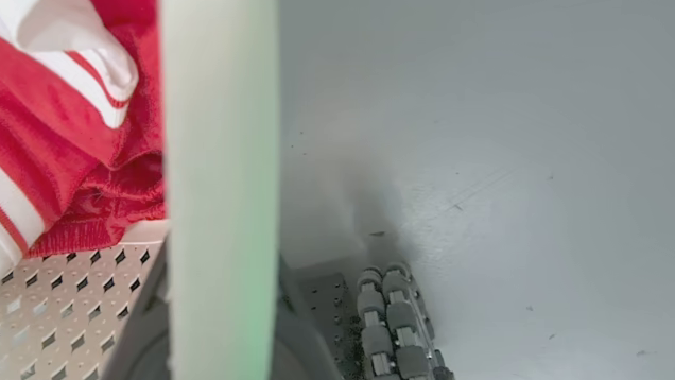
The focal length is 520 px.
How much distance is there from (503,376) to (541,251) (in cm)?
7.2

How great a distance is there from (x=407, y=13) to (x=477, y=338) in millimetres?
160

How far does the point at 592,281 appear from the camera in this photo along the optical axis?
269 millimetres

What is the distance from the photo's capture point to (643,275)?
0.27m

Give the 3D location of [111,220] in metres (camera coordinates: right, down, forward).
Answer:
(-0.101, 0.013, 0.221)

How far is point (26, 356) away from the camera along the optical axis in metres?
0.19

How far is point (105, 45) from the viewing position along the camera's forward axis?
6.34 inches

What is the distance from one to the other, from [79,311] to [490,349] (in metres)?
0.20

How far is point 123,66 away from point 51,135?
0.161 feet

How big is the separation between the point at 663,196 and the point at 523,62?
0.08 meters

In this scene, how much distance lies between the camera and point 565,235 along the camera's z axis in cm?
26.1

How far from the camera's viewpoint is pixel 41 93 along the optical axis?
17.5 centimetres

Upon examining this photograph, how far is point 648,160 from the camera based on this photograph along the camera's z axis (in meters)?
0.25

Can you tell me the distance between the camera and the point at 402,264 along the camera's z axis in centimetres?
26.4

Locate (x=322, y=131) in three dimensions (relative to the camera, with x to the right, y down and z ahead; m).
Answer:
(-0.008, -0.027, 0.244)

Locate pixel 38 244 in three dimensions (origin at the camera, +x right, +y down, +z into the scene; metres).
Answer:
(-0.138, 0.025, 0.221)

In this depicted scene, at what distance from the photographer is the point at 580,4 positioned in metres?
0.23

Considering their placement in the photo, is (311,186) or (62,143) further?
(311,186)

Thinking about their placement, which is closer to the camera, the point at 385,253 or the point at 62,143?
the point at 62,143

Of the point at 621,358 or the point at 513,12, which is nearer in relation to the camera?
the point at 513,12

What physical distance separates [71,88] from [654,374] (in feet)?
0.97
